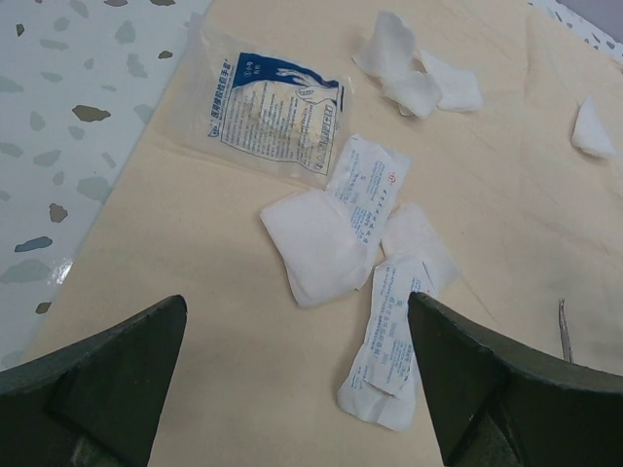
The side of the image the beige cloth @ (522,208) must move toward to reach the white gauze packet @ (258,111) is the left.
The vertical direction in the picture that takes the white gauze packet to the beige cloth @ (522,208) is down.
